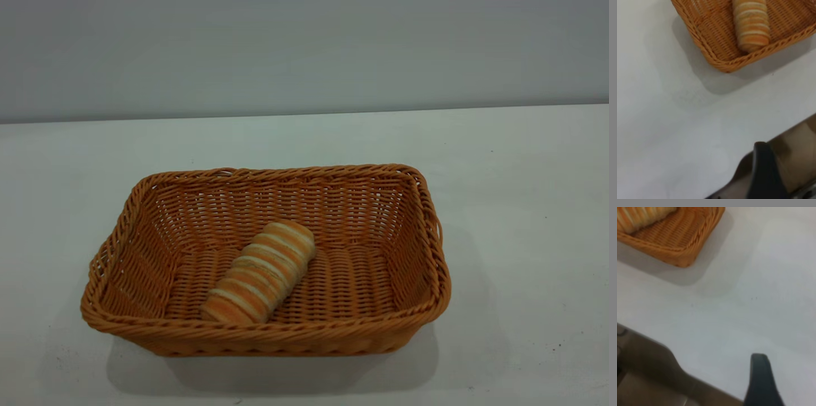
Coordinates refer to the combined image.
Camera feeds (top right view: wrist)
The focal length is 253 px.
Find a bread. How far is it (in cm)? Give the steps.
Pixel: (750, 25)
Edges: (734, 27), (769, 24)
Size in the image = √((769 − 734)² + (27 − 24)²) = 35 px
Actual size ≈ 6.3 cm
Distance from the camera = focal length × actual size / size in the image = 253 × 6.3 / 35 = 45.5 cm
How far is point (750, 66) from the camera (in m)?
0.49
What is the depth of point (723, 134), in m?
0.44
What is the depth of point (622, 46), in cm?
49.6
